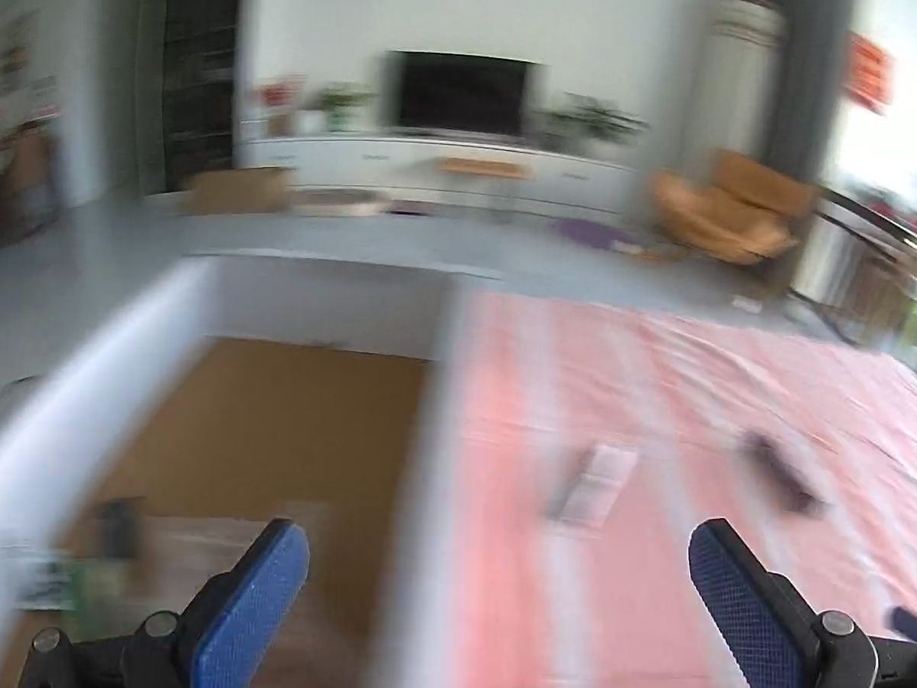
If the image were flipped horizontally, which would be further left, the pale flat packet at (593, 483) or the dark bar? The dark bar.
After a left-right flip of the image, is the pale flat packet at (593, 483) to the left or right of the dark bar? Right.
